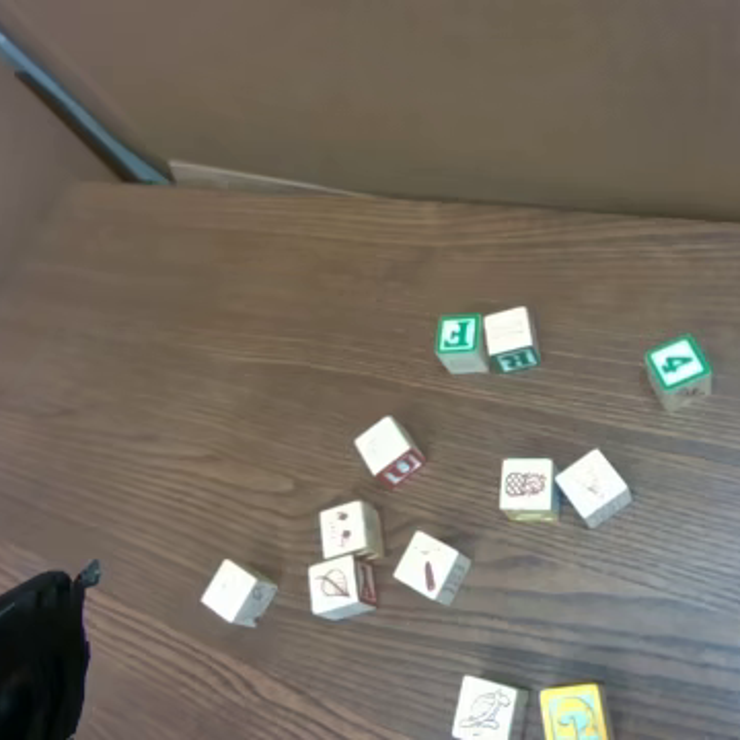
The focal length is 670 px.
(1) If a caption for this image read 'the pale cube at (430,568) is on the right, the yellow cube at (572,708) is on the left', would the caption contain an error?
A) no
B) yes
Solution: B) yes
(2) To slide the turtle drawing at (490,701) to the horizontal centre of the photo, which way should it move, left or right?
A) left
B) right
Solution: A) left
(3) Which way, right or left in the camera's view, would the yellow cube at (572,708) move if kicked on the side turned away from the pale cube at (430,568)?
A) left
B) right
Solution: A) left
